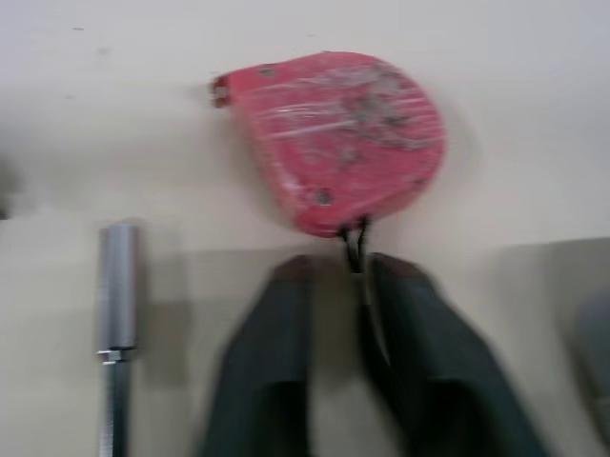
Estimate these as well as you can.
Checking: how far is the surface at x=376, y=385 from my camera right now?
89 mm
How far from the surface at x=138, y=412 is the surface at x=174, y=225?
51 mm
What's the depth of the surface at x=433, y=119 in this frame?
116 mm
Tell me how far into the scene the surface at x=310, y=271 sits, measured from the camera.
88 mm
